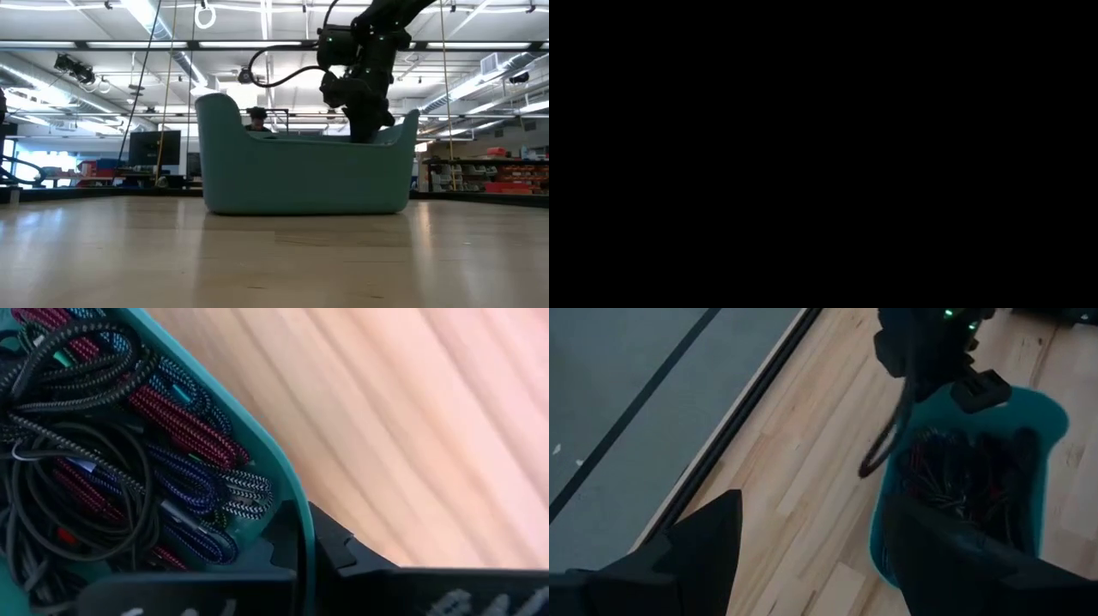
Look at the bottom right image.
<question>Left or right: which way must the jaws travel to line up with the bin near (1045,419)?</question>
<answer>The answer is right.</answer>
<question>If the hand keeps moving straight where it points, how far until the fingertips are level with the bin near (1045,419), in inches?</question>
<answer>Around 11.6 in forward.</answer>
